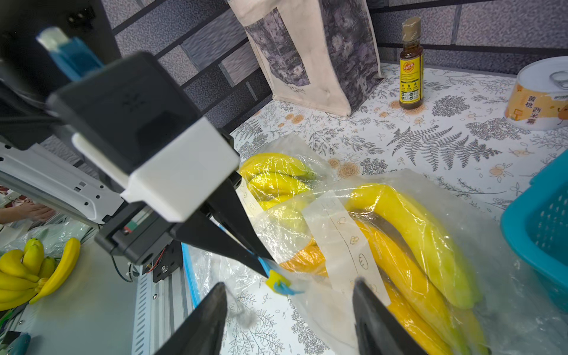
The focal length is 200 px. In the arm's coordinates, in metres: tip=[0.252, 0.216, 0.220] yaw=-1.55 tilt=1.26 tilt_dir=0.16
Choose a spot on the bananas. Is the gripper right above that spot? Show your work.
Bananas: pixel (414, 233)
Spot straight below the gripper: (357, 347)
Gap right in the picture ≈ 0.090 m
Gap up in the picture ≈ 0.076 m
Picture right, in the arm's axes = (cos(yaw), sin(yaw)) = (cos(-1.55), sin(-1.55)) = (0.021, -1.000)
Picture up, in the arm's axes = (-sin(yaw), cos(yaw)) = (1.000, 0.021)
Move = gap right * picture right + gap up * picture up = 0.090 * (0.021, -1.000) + 0.076 * (1.000, 0.021) = (0.078, -0.088) m
Target = tip + move = (0.252, 0.216) + (0.078, -0.088) = (0.330, 0.128) m
Distance to move = sqrt(0.078^2 + (-0.088)^2) = 0.118 m
Lined up (within 0.02 m)? 0.118 >= 0.02, so no
